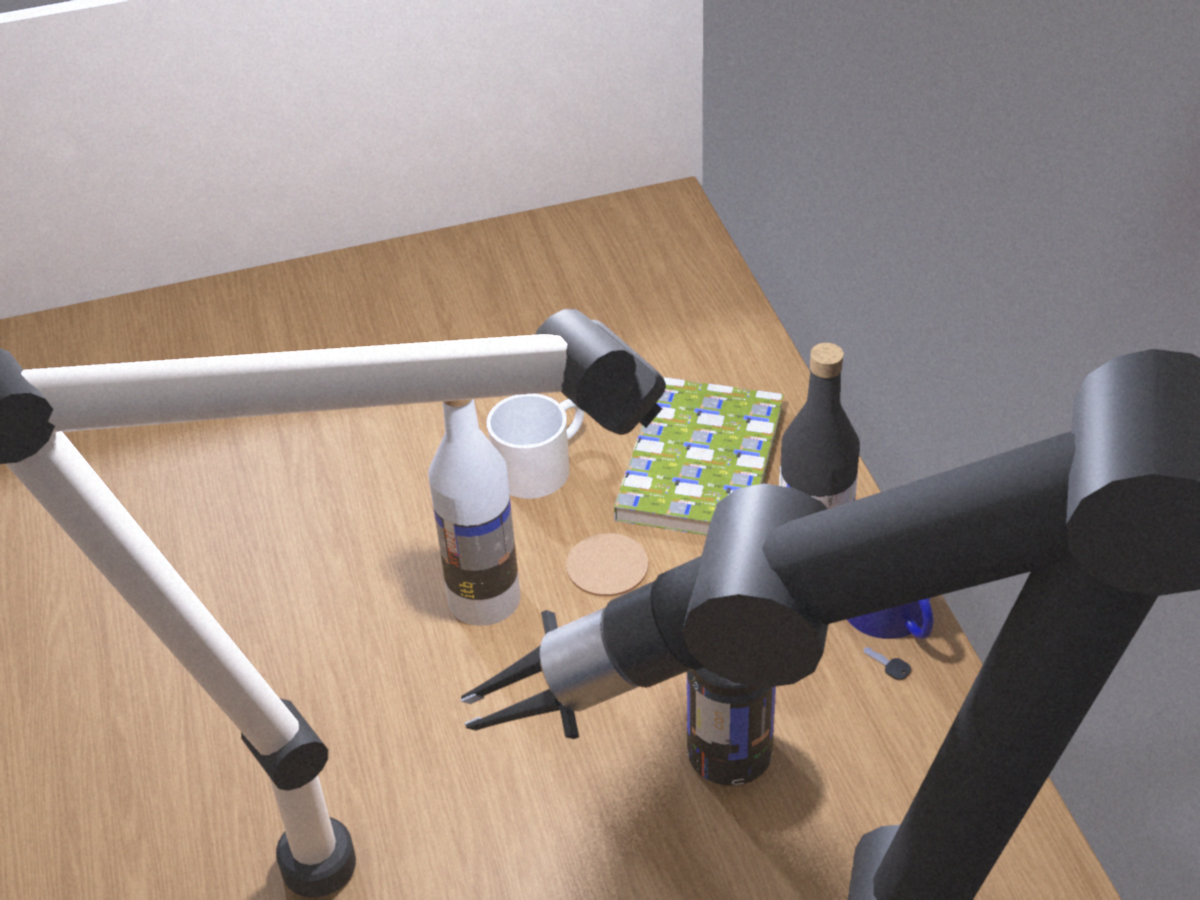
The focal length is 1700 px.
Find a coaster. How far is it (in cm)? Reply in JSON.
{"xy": [607, 564], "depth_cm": 179.2}
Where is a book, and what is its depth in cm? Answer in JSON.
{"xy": [697, 454], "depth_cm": 187.9}
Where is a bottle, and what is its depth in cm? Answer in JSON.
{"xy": [474, 520], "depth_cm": 163.5}
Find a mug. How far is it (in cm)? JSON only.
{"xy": [533, 428], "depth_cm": 191.2}
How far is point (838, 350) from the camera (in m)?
1.572
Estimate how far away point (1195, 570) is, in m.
0.947
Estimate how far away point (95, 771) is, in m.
1.632
